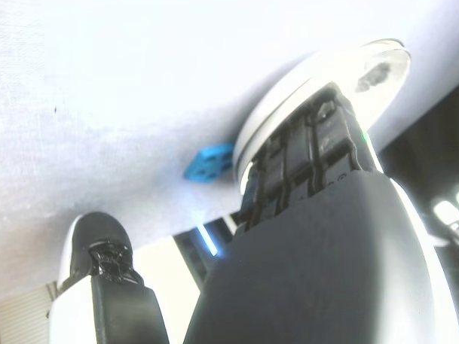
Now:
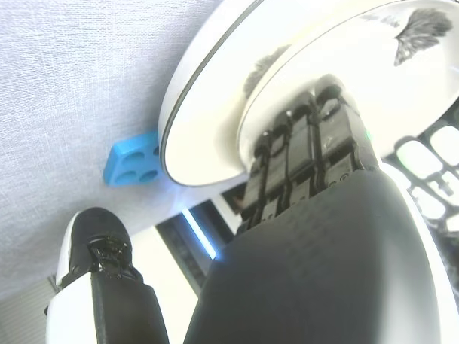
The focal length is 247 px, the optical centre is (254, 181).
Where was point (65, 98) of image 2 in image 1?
[194, 116]
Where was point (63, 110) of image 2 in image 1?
[189, 123]
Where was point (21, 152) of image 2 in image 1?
[158, 146]
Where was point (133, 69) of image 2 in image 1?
[229, 104]
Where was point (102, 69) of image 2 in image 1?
[216, 102]
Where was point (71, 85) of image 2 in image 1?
[199, 109]
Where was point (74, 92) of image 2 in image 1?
[199, 114]
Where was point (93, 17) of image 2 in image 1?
[224, 76]
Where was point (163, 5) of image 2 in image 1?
[254, 72]
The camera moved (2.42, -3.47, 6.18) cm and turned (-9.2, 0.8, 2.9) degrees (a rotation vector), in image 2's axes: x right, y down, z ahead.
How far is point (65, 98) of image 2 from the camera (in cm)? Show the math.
In image 1: (194, 116)
Lens distortion: small
With the camera's turn undone = (194, 116) rotated by (9.2, -0.8, -2.9) degrees = (182, 74)
Disparity in x = 182 - 65 = 117 px
Pixels from centre = 182 - 254 = -72 px
Depth = (focal length × move right - pixels from centre × move ahead) / disparity = (247 × 2.42 - (-72) × 6.18) / 117 = (597.74 - (-444.96)) / 117 = 1042.7 / 117 = 8.9 cm
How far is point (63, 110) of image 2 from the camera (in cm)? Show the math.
In image 1: (189, 123)
Lens distortion: small
With the camera's turn undone = (189, 123) rotated by (9.2, -0.8, -2.9) degrees = (178, 83)
Disparity in x = 178 - 63 = 115 px
Pixels from centre = 178 - 254 = -76 px
Depth = (focal length × move right - pixels from centre × move ahead) / disparity = (247 × 2.42 - (-76) × 6.18) / 115 = (597.74 - (-469.68)) / 115 = 1067.42 / 115 = 9.3 cm
